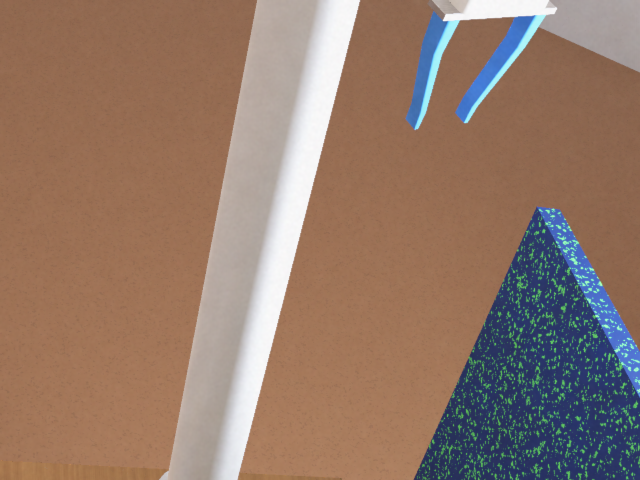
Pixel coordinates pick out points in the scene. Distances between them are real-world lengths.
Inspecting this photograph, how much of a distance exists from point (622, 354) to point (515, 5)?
27.1 cm

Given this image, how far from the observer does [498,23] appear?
3661 millimetres

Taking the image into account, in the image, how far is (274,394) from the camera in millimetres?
2095

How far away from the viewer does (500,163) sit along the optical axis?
9.740ft

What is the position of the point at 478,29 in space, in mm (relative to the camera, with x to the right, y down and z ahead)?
(457, -607, 3585)

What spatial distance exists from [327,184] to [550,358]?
1.784 m

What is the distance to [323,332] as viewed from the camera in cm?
226.5

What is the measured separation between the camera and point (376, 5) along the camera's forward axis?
352.4 cm

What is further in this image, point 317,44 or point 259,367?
point 259,367

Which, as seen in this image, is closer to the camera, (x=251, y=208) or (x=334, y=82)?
(x=334, y=82)

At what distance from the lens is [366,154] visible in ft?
9.284

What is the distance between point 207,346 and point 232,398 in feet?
0.139

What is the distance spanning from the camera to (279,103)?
1.902 feet

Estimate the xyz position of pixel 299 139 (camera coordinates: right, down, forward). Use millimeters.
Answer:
(-10, -48, 595)

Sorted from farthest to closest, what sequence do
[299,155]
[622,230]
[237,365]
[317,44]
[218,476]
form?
[622,230]
[218,476]
[237,365]
[299,155]
[317,44]

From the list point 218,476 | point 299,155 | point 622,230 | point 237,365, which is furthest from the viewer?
point 622,230

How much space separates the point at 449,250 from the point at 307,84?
80.71 inches

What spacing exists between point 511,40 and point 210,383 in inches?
16.11

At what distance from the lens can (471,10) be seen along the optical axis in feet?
2.946

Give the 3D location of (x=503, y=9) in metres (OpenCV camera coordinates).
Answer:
(0.135, -0.170, 0.916)

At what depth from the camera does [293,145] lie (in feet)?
1.960

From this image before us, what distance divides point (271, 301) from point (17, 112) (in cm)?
201.2
